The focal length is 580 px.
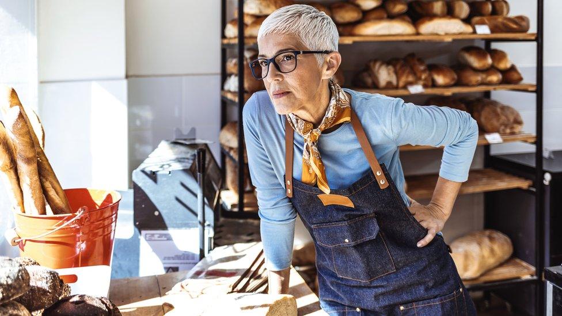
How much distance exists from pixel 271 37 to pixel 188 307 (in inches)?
25.9

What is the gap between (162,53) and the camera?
10.7 ft

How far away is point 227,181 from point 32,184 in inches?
83.5

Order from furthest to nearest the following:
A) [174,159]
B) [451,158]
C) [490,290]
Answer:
[490,290] → [174,159] → [451,158]

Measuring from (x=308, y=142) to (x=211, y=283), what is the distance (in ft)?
1.49

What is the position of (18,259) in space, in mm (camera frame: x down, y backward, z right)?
(186, -1063, -483)

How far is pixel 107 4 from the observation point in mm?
2680

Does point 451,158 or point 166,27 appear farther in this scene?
point 166,27

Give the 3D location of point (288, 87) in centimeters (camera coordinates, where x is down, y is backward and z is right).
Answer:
(-17, -141, 2)

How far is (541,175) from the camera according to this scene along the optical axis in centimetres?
343

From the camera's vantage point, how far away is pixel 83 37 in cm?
262

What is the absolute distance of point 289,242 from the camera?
164 centimetres

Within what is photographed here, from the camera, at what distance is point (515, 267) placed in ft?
11.7

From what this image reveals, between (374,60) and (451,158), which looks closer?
(451,158)

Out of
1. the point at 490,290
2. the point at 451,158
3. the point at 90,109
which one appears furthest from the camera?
the point at 490,290

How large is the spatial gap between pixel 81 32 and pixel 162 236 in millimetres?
1208

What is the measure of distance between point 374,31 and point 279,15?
1.84 m

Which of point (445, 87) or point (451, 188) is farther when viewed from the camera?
point (445, 87)

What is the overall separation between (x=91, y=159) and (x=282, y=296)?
1.67m

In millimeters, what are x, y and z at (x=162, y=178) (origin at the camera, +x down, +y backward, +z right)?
(68, -1897, -388)

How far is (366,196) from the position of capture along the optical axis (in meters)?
1.58

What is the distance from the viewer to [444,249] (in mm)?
1743

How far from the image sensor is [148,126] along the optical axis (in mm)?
3277
